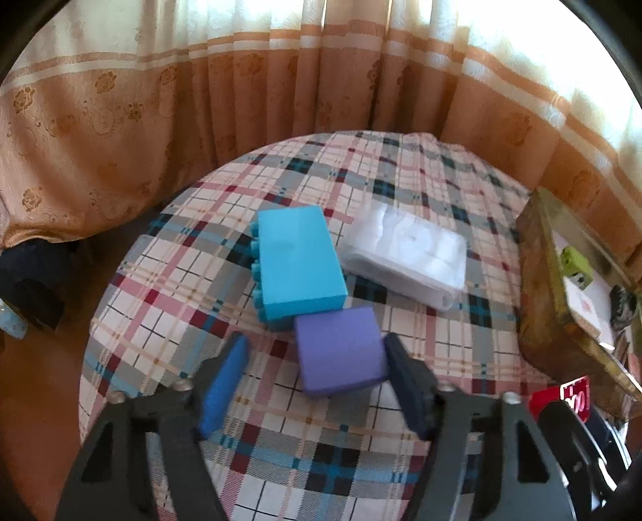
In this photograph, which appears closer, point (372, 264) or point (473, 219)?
point (372, 264)

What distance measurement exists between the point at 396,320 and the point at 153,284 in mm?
148

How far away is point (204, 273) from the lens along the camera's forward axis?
0.14 metres

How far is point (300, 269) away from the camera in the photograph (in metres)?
0.12

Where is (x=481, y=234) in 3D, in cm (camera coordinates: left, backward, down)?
(-15.7, -19.0, -3.8)

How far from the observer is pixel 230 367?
9.0 cm

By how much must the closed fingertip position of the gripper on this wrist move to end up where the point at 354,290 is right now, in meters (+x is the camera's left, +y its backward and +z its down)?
(-0.024, -0.016, -0.025)

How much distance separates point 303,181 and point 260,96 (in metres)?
0.60

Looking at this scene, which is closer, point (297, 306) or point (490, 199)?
point (297, 306)

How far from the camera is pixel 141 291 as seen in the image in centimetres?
12.3

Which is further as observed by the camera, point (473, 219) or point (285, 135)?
point (285, 135)

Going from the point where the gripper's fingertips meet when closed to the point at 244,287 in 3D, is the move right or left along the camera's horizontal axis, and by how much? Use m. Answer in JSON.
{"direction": "left", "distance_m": 0.040}

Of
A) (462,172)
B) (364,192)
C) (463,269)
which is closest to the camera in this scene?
(463,269)

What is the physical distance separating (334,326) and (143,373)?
10.1cm

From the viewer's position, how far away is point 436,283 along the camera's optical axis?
0.13 meters

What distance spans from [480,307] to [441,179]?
0.16 meters

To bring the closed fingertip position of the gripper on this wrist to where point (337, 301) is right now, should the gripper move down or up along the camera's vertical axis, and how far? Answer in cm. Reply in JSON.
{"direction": "up", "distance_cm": 2.2}

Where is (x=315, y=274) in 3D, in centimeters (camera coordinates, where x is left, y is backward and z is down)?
(-0.1, -11.4, 0.0)

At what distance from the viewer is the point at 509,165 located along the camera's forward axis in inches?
12.65

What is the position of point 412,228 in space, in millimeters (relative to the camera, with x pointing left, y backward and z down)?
(-63, -148, -30)

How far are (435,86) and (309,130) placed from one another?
13.37 inches

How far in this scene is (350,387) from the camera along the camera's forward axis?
0.314ft

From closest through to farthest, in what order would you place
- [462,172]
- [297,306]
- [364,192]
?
1. [297,306]
2. [364,192]
3. [462,172]

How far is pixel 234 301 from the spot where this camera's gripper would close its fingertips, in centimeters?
4.9

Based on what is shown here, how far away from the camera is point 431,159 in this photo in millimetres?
252

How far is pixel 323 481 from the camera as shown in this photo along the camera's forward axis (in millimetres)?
82

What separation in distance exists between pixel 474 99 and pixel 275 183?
0.40 metres
